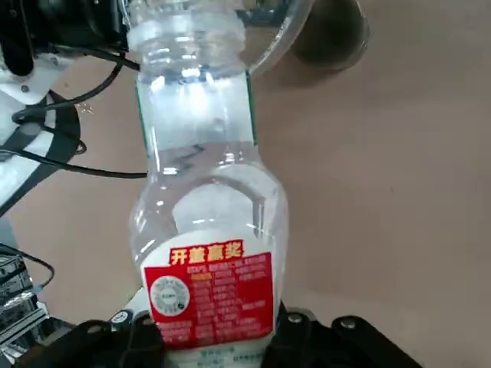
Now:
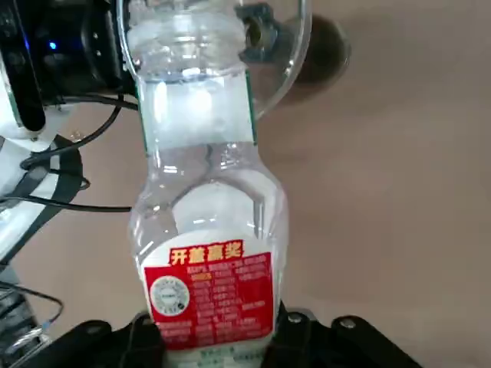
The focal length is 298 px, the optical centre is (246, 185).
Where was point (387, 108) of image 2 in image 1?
[400, 98]
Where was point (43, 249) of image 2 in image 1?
[38, 214]
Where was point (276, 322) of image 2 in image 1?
on the gripper
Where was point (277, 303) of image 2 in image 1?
on the gripper
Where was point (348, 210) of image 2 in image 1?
[348, 202]
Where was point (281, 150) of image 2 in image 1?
[285, 133]
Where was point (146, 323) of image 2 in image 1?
on the gripper
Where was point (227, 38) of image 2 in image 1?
moved
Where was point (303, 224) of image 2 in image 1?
[300, 212]
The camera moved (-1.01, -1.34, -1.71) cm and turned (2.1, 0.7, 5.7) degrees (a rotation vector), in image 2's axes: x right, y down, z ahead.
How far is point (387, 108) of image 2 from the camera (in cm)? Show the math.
Same point in image 1: (400, 98)
Lens distortion: small
With the camera's turn undone = (400, 98) rotated by (-2.1, -0.7, -5.7) degrees = (385, 96)
Disparity in y = 96 - 108 = -12 px
Pixels from centre = 96 - 185 = -89 px
Depth = (focal length * move down - pixels from centre * move ahead) / disparity = (298 * (-1.34) - (-89) * (-1.71)) / (-12) = (-399.32 - 152.19) / (-12) = -551.51 / (-12) = 46.0 cm
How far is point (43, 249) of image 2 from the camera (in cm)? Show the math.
Same point in image 1: (38, 214)
Lens distortion: small
With the camera's turn undone = (38, 214) rotated by (-2.1, -0.7, -5.7) degrees = (36, 246)
Disparity in x = 36 - 43 = -7 px, too small to triangulate
Depth ~ 94.1 cm
